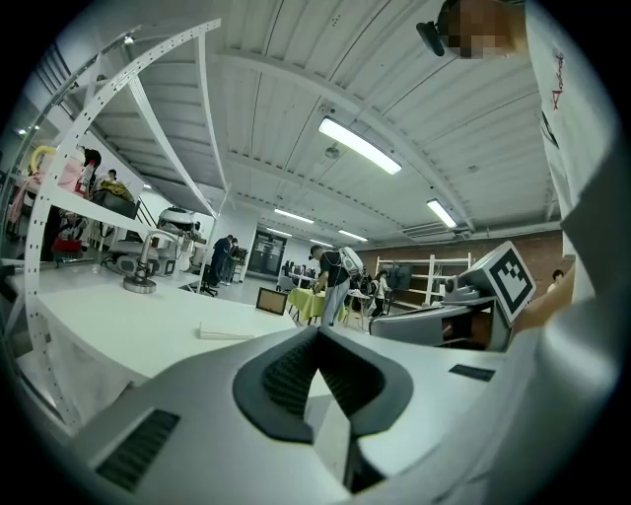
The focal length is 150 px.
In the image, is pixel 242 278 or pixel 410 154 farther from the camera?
pixel 242 278

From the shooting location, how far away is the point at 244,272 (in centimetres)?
459.9

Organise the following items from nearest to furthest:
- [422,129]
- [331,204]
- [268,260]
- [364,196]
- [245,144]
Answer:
[422,129]
[245,144]
[364,196]
[331,204]
[268,260]

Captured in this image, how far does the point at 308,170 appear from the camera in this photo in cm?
270.9

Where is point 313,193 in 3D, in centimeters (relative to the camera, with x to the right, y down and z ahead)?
(-3.2, -139.1, 356.1)

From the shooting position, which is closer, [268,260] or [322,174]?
[322,174]

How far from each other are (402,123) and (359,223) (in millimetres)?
3411

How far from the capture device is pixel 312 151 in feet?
7.267

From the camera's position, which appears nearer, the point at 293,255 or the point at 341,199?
the point at 341,199

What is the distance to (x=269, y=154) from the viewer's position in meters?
2.418

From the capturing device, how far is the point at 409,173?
6.893 ft

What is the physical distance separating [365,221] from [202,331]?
4.653 meters

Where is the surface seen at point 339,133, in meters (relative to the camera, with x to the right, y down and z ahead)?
(0.282, -1.295, 1.401)

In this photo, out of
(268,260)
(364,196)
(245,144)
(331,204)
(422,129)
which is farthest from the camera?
(268,260)

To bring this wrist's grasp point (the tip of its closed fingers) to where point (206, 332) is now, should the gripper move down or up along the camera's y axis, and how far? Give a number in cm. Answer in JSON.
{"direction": "down", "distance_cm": 17.1}

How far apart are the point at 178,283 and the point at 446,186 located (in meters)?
3.752

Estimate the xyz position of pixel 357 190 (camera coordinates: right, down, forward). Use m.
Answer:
(0.934, -1.281, 3.041)

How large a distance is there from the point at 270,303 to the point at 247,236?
450.6 centimetres

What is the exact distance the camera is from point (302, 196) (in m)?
3.804

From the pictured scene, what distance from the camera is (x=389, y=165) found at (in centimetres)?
167.0

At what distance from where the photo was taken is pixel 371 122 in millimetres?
1284

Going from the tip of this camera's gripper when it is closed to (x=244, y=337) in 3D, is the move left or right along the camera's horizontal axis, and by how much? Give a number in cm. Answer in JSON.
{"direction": "left", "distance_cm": 21.8}

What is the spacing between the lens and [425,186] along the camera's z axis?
7.416ft

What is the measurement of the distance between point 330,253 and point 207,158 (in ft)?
6.191

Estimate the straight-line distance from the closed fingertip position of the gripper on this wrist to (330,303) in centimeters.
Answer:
202.7

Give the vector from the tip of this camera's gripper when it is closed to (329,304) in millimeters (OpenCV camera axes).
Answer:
(208, 710, 1890)

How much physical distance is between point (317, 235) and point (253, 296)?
273.3cm
